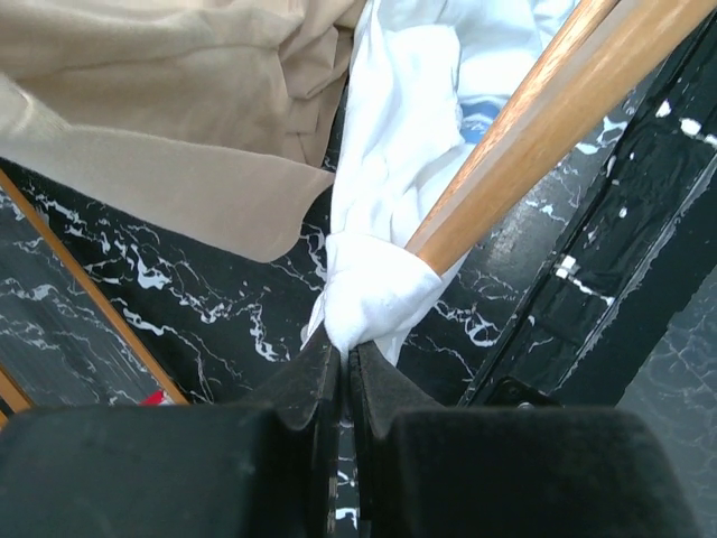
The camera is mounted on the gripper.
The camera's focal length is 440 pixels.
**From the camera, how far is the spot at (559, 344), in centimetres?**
43.1

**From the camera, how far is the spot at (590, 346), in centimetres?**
42.3

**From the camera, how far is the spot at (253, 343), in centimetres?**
47.3

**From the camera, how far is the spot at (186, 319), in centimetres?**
48.0

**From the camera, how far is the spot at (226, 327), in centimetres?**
47.5

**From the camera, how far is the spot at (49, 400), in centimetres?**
51.8

